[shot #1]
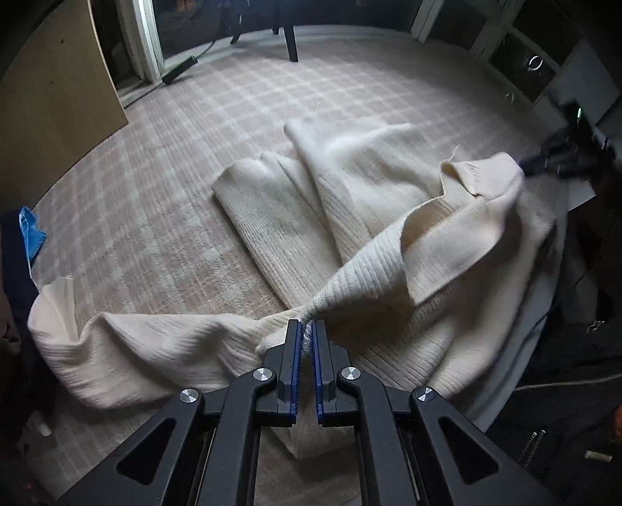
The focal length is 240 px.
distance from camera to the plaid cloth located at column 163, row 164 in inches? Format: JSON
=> {"result_in": 7.6}
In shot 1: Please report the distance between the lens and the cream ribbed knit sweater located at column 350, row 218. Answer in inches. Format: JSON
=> {"result_in": 7.4}
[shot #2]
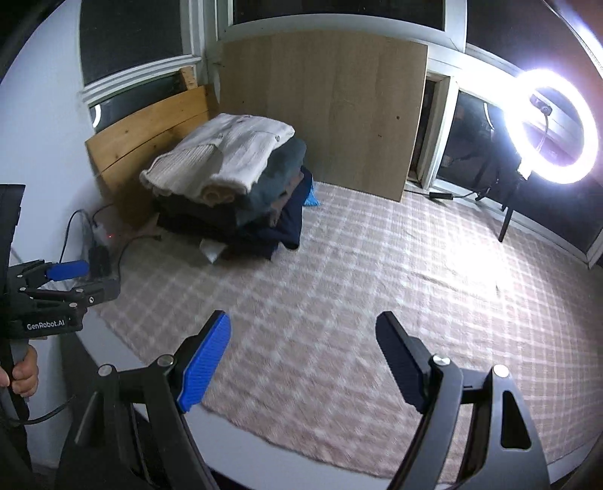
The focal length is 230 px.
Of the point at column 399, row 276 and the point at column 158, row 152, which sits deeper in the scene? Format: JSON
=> {"result": "point at column 158, row 152"}
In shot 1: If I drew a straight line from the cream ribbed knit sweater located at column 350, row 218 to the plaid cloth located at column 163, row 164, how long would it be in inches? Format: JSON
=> {"result_in": 7.4}
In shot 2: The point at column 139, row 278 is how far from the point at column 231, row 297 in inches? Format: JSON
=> {"result_in": 8.5}
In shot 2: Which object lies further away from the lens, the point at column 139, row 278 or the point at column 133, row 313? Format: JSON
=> {"result": "point at column 139, row 278"}
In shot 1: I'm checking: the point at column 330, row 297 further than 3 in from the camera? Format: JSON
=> {"result": true}
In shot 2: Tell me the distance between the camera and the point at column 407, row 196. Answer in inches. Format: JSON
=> {"result_in": 21.7}
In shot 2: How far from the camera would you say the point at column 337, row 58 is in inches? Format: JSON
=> {"result_in": 15.2}
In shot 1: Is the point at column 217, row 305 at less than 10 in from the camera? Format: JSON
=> {"result": true}
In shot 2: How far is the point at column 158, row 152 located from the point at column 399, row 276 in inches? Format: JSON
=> {"result_in": 25.7}
